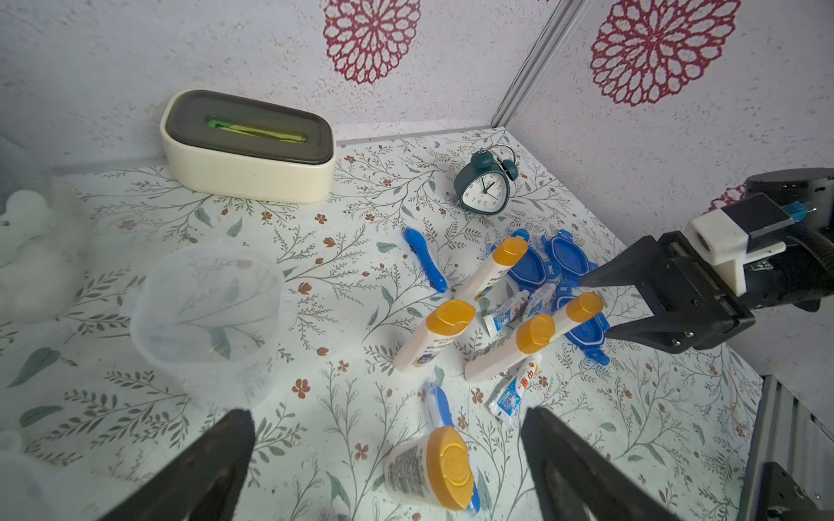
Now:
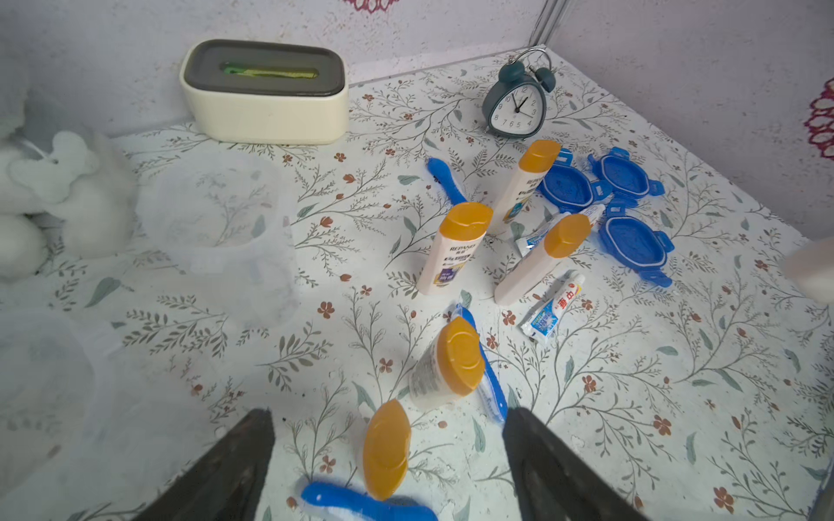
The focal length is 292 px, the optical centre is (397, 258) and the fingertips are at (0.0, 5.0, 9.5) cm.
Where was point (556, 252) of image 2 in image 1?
[526, 349]
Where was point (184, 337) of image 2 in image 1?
[137, 424]
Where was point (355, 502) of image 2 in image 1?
out of view
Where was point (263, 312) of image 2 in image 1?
[232, 393]
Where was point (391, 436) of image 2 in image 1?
out of view
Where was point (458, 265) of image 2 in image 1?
[437, 351]
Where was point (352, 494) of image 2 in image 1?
out of view
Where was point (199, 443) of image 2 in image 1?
out of view
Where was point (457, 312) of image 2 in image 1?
[431, 392]
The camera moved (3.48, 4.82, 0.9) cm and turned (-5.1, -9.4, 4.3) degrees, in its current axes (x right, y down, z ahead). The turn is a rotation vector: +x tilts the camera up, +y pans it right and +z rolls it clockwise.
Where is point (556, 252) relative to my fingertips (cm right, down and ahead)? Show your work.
Same point in image 1: (526, 349)
Lens distortion: small, but non-square pixels can throw off triangulation
Depth ≈ 24.0 cm
Right of the camera = (x - centre x) · depth / focal length = (556 - 397) · 24.0 / 292 = 13.1 cm
Down from the camera = (y - centre y) · depth / focal length = (252 - 258) · 24.0 / 292 = -0.5 cm
Offset = (right, down, depth) - fingertips = (13.1, -0.5, 24.0) - (0.0, 5.0, 9.5) = (13.1, -5.5, 14.5) cm
If I closed now, would that point be between the fingertips? no
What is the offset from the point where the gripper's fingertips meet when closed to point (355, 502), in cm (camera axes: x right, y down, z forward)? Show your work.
Same point in image 1: out of view, so can't triangulate
Depth ≈ 21.6 cm
Right of the camera ≈ -3.0 cm
Down from the camera ≈ 17.0 cm
Offset = (right, down, depth) - fingertips = (-3.0, 17.0, 21.6) - (0.0, 5.0, 9.5) = (-3.0, 12.0, 12.1) cm
If I closed now, would that point be between the fingertips? no
